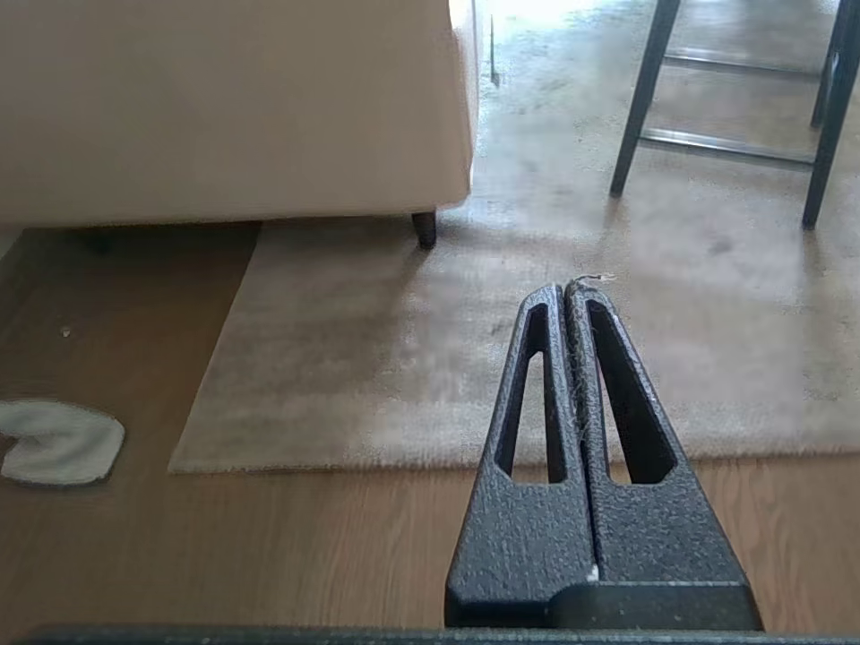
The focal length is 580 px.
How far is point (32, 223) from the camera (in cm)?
96.2
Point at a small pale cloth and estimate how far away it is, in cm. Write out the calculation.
Position in the image: (45, 438)
Endpoints: (35, 484), (48, 400)
Size in the image = √((48 - 35)² + (484 - 400)²) = 85 px
True size ≈ 12.1 cm
Depth = focal length × true size / size in the image = 580 × 12.1 / 85 = 82.6 cm
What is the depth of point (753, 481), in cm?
78.6
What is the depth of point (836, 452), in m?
0.81
